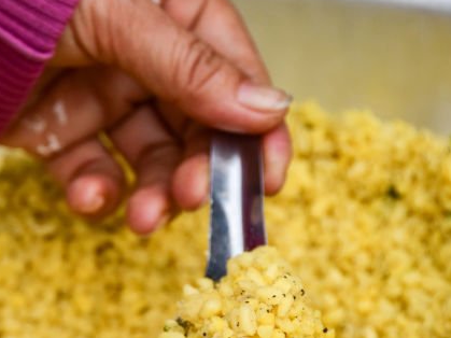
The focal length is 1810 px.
In this image, the depth of the ribbed knit cuff is roughly sixty-one centimetres.
